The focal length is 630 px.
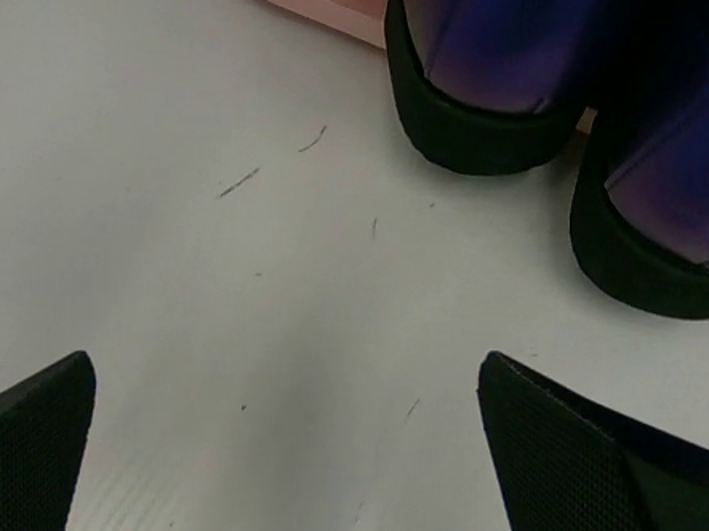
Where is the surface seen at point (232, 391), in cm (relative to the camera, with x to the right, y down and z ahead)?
(-4.8, 5.0, 24.3)

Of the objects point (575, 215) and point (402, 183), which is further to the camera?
point (402, 183)

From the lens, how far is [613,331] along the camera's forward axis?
0.266 m

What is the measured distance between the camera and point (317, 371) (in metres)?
0.249

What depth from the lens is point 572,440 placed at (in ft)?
0.342

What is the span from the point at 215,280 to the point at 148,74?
0.117 meters

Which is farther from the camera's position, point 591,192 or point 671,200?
point 591,192

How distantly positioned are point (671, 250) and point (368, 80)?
16.2cm

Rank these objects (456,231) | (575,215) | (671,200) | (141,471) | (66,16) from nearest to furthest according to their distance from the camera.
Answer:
1. (671,200)
2. (141,471)
3. (575,215)
4. (456,231)
5. (66,16)

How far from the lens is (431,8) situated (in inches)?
8.50

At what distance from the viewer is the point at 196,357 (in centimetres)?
24.8

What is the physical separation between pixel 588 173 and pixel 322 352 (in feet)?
0.398

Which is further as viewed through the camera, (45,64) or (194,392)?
(45,64)

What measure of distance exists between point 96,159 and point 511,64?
0.606 ft

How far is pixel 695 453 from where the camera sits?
93mm

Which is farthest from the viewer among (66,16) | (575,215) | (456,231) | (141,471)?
(66,16)

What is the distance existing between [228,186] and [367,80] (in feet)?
0.289

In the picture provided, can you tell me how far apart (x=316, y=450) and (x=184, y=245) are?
4.09 inches

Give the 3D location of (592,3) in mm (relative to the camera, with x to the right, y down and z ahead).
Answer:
(69, -76, 193)

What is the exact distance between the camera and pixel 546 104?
0.731ft

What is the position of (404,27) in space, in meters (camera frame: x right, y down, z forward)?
(0.018, -0.091, 0.247)

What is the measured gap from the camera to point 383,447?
0.783 ft

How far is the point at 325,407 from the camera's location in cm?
24.4
